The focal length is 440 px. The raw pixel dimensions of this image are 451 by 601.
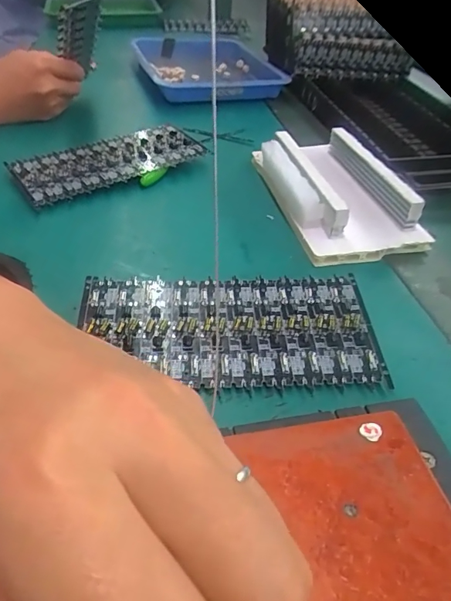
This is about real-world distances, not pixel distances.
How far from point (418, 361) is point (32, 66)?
45.3 cm

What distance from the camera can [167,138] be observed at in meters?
0.427

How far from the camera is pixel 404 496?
153 mm

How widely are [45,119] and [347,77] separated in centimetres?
37.2

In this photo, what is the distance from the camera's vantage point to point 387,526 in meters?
0.145

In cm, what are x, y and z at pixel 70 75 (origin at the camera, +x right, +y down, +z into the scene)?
(-16.2, -23.6, 46.3)

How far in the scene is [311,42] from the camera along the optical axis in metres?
0.550

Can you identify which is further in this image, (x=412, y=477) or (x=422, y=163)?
(x=422, y=163)

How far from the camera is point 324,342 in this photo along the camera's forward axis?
24.4cm

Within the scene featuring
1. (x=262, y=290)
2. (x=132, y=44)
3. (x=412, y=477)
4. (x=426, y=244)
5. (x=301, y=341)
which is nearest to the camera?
(x=412, y=477)

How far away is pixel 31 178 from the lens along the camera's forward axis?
1.206 ft

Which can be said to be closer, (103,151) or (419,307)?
(419,307)

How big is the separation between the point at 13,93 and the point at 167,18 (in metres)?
0.558

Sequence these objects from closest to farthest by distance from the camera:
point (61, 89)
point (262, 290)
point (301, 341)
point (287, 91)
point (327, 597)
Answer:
point (327, 597)
point (301, 341)
point (262, 290)
point (61, 89)
point (287, 91)

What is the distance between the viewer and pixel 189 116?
508 mm

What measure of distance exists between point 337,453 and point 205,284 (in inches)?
5.29

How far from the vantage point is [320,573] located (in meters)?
0.134

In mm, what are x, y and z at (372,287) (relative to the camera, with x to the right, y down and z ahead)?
(97, -8, 292)

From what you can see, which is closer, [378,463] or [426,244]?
[378,463]

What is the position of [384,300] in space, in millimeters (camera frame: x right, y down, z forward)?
(102, 0, 284)

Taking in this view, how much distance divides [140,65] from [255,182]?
12.66 inches

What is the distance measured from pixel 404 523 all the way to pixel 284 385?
9.2 cm

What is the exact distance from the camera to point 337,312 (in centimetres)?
25.8
